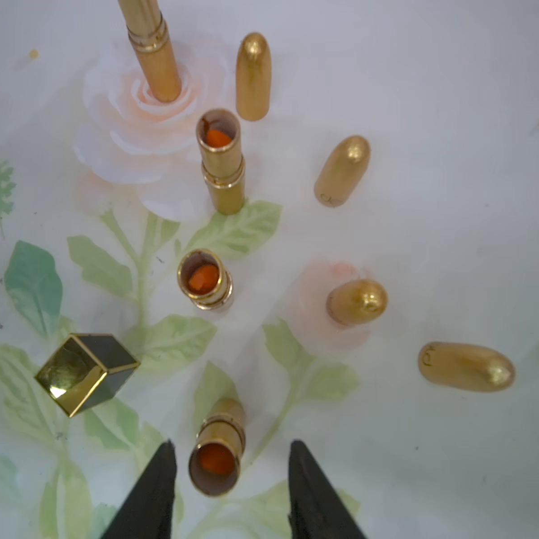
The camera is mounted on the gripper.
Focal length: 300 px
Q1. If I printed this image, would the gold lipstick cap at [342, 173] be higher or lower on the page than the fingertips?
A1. higher

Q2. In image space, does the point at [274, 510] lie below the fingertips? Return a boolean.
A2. true

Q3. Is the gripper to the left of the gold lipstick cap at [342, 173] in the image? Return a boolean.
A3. true

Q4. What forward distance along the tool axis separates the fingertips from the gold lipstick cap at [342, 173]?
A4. about 82 millimeters

